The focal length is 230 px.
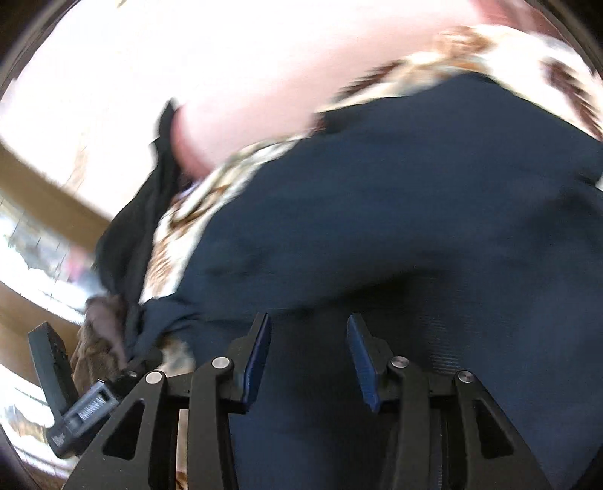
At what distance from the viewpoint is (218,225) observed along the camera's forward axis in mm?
289

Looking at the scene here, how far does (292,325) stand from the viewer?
0.560 ft

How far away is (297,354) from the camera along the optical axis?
157 mm

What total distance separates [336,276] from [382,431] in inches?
4.41

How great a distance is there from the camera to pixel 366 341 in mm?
91

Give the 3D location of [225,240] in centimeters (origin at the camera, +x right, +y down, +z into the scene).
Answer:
(-9.6, -2.0, 26.4)

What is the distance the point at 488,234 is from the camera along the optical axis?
0.366 ft

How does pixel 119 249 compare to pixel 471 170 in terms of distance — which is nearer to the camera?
pixel 471 170

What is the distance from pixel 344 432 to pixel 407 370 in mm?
79

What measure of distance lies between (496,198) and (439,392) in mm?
130

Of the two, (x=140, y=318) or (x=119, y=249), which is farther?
(x=119, y=249)

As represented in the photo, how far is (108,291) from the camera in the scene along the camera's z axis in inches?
20.59

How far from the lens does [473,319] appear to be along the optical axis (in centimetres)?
10.1

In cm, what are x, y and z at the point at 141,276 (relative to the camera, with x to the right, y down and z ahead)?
(-42.7, 4.9, 49.1)

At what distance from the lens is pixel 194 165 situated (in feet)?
1.513

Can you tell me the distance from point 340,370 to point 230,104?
0.454 m

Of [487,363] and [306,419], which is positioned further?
[306,419]

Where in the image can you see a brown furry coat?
(101,332)
